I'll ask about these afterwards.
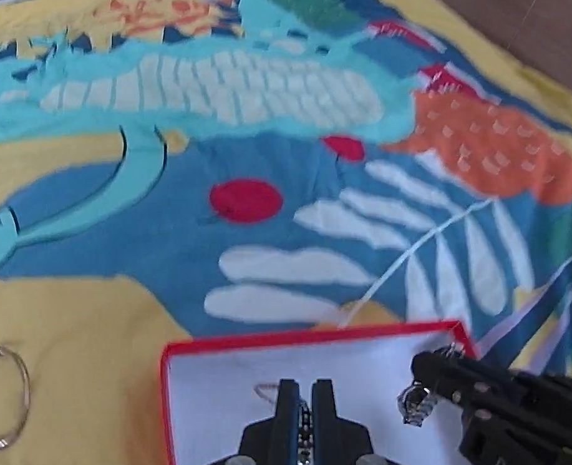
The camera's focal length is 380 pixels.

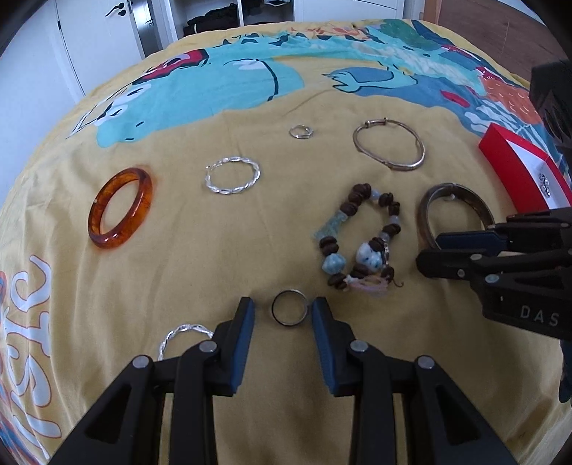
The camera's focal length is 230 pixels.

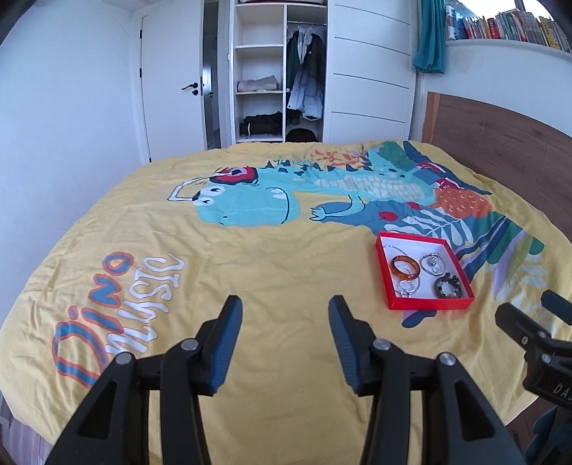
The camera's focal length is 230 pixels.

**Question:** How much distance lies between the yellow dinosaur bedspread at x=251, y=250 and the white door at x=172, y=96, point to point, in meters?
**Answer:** 1.919 m

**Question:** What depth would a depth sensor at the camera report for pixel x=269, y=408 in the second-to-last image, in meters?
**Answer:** 0.084 m

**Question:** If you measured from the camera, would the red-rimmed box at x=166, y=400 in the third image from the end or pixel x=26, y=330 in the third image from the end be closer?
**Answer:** the red-rimmed box at x=166, y=400 in the third image from the end

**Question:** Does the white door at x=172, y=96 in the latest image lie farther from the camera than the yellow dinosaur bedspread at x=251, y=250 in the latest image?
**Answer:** yes

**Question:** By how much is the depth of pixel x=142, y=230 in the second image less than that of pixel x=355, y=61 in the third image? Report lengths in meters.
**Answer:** 1.129 m

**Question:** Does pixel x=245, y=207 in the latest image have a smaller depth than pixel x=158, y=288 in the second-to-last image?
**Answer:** no

